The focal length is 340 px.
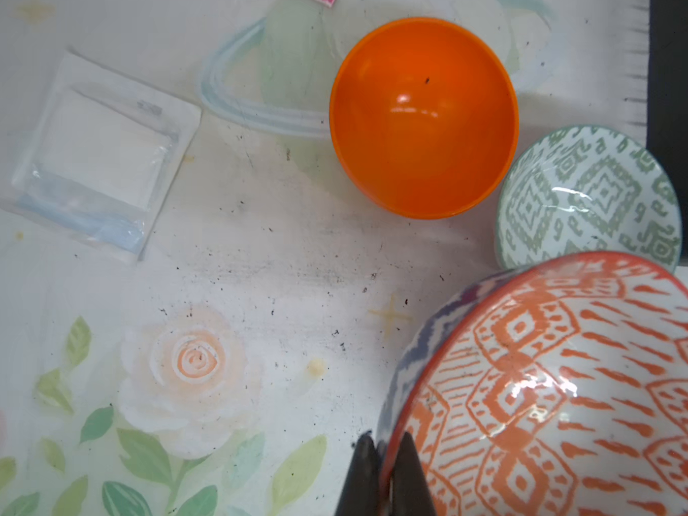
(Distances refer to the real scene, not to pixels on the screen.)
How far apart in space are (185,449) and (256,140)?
8.22 inches

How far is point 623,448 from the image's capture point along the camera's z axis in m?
0.115

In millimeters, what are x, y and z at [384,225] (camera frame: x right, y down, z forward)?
(31, -23, 253)

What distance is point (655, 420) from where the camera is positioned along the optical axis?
11.0 centimetres

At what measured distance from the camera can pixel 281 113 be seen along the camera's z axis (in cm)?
25.9

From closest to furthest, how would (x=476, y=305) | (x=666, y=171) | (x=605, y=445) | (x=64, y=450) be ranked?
1. (x=476, y=305)
2. (x=605, y=445)
3. (x=666, y=171)
4. (x=64, y=450)

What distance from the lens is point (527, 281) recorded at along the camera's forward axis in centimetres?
8.3

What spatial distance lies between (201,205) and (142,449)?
16.2cm

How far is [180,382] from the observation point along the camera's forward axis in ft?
0.831

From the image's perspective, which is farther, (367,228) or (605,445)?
(367,228)

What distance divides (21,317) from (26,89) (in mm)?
148

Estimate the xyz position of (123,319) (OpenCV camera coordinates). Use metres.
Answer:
(-0.150, 0.040, 0.257)

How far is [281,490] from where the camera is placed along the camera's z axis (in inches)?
9.71

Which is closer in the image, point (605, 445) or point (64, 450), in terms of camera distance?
point (605, 445)

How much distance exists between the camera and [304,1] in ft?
0.862

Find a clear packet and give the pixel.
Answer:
(99, 157)

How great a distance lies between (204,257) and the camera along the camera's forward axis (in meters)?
0.256

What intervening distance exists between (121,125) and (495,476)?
299 mm
